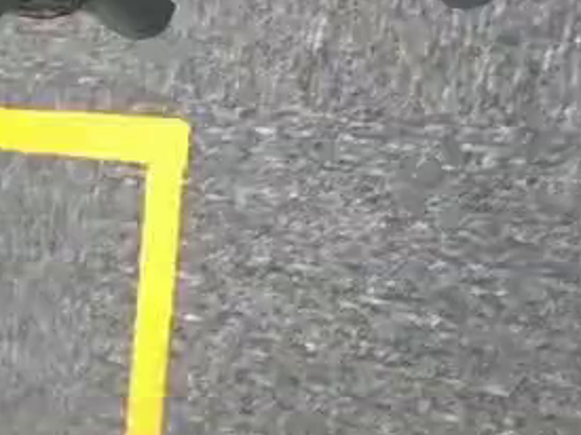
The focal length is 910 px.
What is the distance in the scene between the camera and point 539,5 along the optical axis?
1.287 feet

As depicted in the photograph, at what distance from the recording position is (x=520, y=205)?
15.52 inches

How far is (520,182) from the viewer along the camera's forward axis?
0.395 m

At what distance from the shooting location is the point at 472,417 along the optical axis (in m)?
0.401

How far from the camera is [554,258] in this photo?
0.385m

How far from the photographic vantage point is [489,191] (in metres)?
0.403
